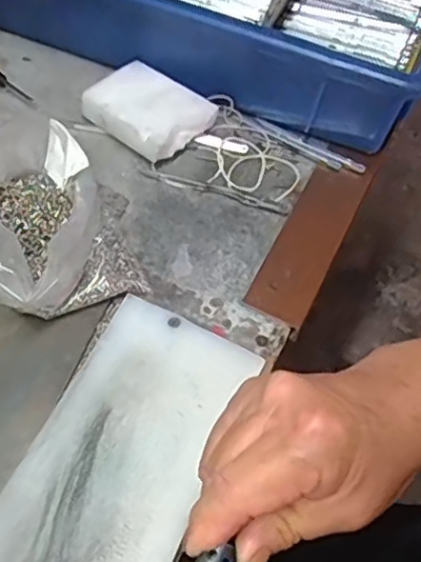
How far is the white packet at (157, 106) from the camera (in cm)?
47.3
